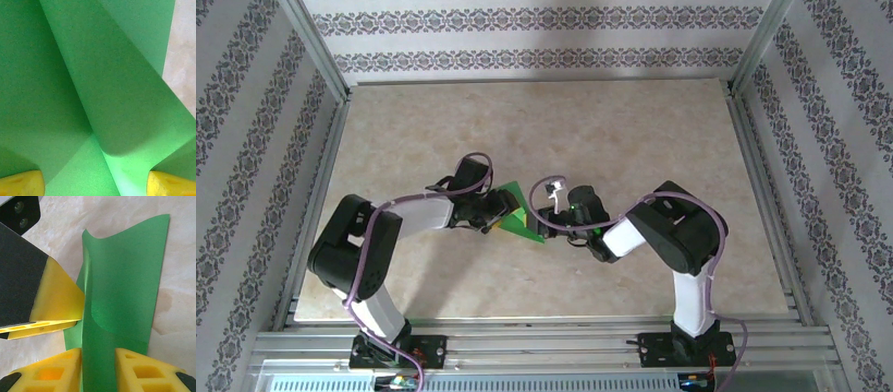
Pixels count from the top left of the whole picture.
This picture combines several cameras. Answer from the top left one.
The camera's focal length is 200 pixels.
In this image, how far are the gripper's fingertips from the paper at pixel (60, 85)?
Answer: 1.8 in
